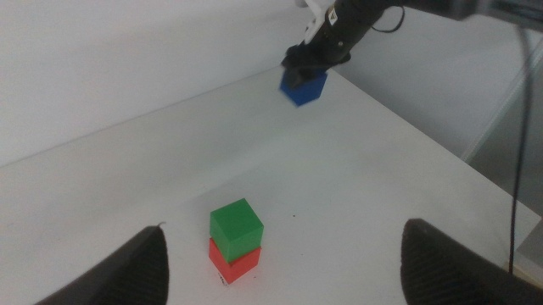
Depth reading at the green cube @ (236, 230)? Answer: Roughly 46.3 centimeters
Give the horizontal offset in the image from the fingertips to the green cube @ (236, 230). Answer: Left 4.6 centimeters
